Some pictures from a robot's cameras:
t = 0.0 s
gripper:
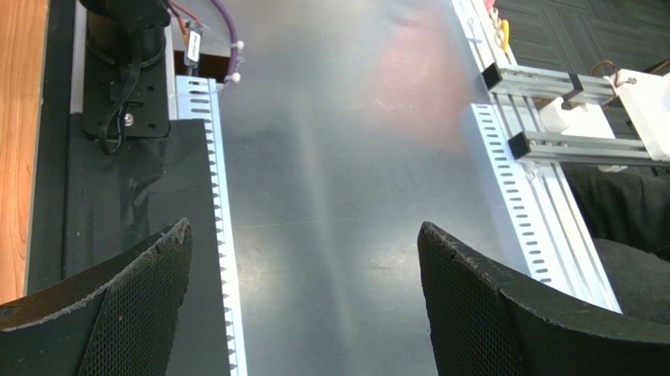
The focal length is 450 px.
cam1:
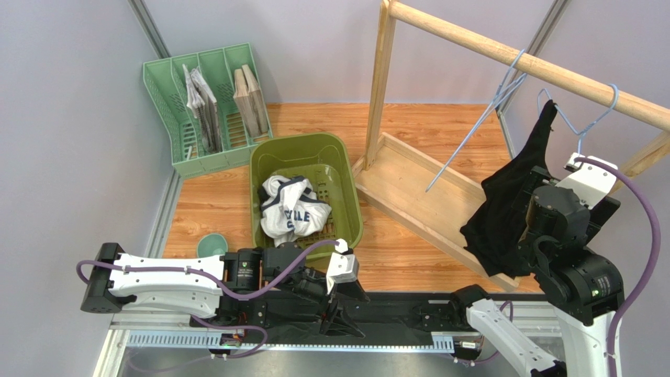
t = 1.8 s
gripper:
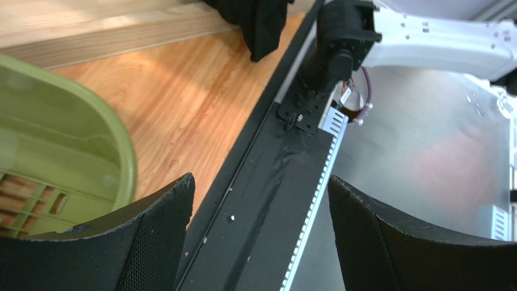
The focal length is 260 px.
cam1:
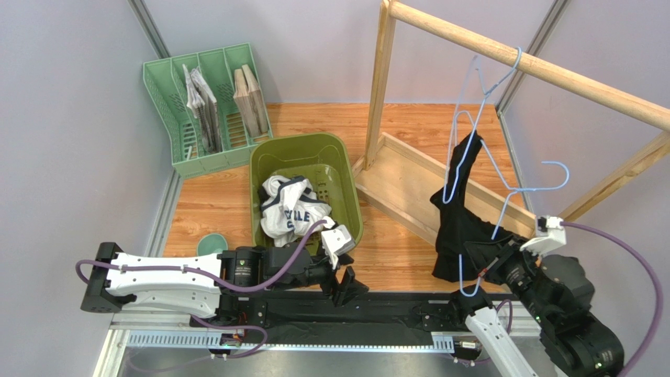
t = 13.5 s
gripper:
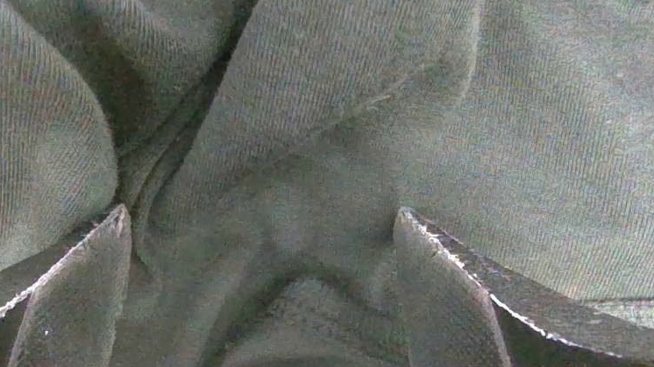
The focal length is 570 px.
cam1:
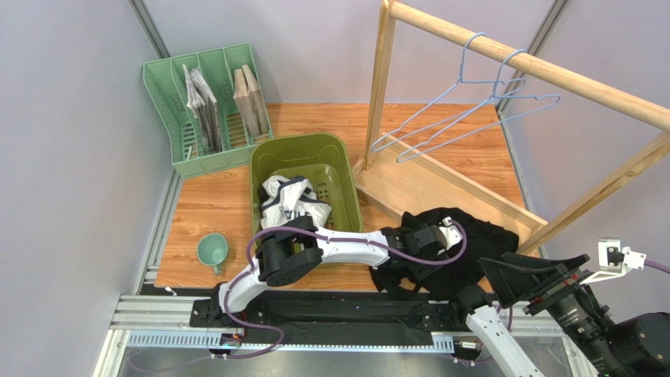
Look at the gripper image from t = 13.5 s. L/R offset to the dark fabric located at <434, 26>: 1.4 inches right
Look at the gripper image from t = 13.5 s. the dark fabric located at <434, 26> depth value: 4.4 inches
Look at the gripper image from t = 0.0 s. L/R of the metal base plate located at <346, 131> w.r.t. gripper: Right
